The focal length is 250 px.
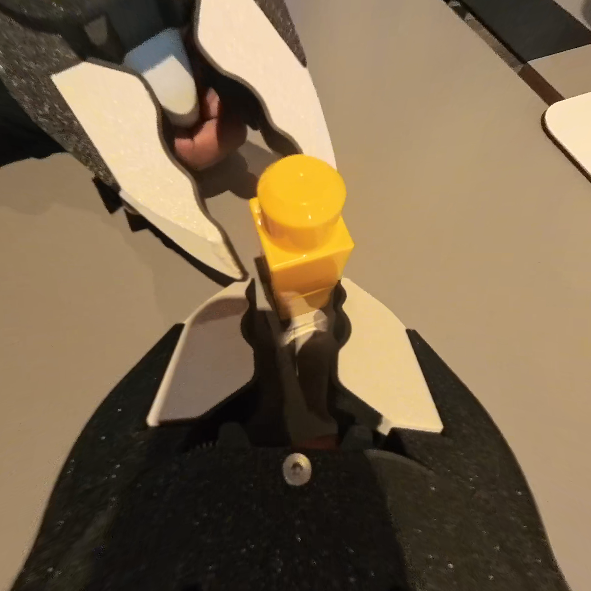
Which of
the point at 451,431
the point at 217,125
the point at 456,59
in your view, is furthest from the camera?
the point at 456,59

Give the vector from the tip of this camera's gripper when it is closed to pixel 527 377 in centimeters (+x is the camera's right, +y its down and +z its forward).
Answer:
(13.7, 5.9, 0.3)

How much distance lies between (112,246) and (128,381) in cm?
14.0

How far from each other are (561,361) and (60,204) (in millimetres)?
349

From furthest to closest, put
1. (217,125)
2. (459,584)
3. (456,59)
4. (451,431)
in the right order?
(456,59) → (217,125) → (451,431) → (459,584)

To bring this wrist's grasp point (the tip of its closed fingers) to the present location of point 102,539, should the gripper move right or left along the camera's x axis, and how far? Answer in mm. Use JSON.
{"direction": "left", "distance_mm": 31}

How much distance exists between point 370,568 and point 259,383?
0.364 feet

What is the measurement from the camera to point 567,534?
0.122m

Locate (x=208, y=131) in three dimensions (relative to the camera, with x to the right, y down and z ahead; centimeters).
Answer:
(-4.8, -9.0, 13.6)

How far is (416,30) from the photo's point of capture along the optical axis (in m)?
0.252

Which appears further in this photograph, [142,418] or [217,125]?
[217,125]

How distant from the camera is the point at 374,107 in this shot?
0.216m

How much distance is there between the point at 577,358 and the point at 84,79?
0.908 ft

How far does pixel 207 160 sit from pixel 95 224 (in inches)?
3.89

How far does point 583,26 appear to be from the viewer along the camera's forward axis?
0.845 feet

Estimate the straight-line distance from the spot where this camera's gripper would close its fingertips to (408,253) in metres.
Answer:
0.085

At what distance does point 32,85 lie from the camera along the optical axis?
0.084 m

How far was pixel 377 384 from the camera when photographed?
2.73 inches

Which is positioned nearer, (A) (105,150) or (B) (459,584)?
(B) (459,584)

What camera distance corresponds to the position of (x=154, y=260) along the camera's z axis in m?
0.167

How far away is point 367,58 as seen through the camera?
238 mm

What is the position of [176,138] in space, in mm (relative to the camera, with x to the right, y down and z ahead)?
(-64, -85, 134)

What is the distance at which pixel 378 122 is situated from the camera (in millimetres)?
211

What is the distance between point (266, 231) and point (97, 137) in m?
0.071

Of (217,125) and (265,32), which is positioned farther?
(217,125)

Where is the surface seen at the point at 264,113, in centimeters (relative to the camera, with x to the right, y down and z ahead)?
(-1.2, -7.2, 9.8)

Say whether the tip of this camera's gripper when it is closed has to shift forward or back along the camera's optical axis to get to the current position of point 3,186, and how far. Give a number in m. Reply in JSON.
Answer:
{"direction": "forward", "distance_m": 0.041}
